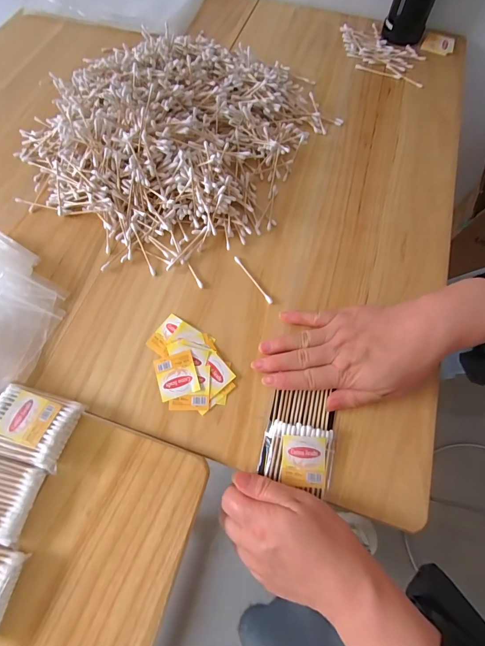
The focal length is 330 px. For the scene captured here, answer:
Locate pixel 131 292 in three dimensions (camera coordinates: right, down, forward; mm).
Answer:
(-126, -37, 376)

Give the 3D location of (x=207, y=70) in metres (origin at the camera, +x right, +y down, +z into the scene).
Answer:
(-0.050, -0.362, 0.451)

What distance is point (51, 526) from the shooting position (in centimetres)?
29.2

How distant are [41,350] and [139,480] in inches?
6.58

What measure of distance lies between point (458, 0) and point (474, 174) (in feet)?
0.997

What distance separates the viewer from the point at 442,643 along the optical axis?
0.237 m

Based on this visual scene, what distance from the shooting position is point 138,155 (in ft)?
1.268

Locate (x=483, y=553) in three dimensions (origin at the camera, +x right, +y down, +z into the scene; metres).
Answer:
(0.491, 0.466, 0.708)

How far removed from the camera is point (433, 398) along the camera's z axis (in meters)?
0.323

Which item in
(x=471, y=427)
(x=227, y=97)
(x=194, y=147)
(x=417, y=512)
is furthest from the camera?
(x=471, y=427)

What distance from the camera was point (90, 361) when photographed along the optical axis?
13.77 inches

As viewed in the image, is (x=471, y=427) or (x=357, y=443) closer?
(x=357, y=443)

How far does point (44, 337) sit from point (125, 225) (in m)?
0.156

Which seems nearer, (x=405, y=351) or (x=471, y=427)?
(x=405, y=351)

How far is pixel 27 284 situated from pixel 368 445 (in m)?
0.385

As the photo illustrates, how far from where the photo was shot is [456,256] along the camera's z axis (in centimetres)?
70.0

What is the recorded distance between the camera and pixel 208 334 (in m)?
0.359

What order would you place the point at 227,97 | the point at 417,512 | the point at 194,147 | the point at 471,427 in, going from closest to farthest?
the point at 417,512
the point at 194,147
the point at 227,97
the point at 471,427

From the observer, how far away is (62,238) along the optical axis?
0.395 meters

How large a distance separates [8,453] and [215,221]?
0.310 meters

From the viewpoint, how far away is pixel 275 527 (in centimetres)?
27.1

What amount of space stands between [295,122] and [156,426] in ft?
1.455

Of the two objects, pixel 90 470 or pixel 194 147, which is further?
pixel 194 147
